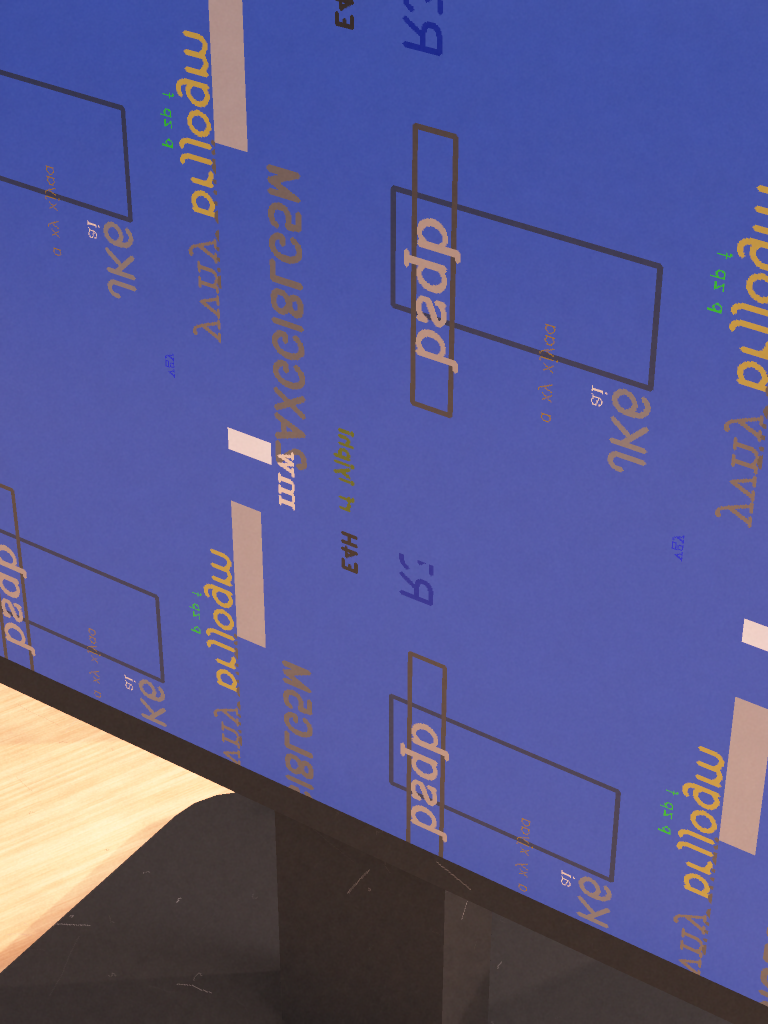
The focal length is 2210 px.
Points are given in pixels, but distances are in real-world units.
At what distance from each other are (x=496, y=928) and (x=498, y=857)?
14.2cm

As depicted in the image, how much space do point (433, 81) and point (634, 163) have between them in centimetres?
4.6

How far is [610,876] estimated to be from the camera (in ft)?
1.72

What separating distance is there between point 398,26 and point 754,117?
0.08m

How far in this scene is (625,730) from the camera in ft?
1.63

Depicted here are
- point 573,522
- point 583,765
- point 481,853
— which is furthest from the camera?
point 481,853

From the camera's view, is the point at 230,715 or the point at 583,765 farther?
the point at 230,715

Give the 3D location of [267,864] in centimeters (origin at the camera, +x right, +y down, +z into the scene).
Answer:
(-3.7, 11.2, 70.1)

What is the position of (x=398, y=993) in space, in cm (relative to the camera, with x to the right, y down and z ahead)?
(0.4, 13.3, 60.9)

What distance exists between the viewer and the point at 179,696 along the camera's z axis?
1.919 ft

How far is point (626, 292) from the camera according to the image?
440 millimetres

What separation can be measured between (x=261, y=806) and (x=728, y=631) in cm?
29.0

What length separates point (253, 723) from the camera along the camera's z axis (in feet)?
1.88

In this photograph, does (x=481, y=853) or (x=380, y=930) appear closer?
(x=481, y=853)

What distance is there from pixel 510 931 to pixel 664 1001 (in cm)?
5.3

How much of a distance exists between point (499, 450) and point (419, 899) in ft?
0.52

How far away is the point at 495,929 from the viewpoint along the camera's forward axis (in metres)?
0.68

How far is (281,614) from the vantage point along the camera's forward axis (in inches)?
21.49

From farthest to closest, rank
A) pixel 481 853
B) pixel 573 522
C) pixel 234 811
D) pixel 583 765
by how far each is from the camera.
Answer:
pixel 234 811, pixel 481 853, pixel 583 765, pixel 573 522

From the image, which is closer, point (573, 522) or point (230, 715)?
point (573, 522)

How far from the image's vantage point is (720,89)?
0.41 metres

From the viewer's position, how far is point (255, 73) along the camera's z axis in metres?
0.47

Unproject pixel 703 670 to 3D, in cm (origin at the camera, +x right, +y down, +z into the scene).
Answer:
(6.9, 3.4, 47.6)
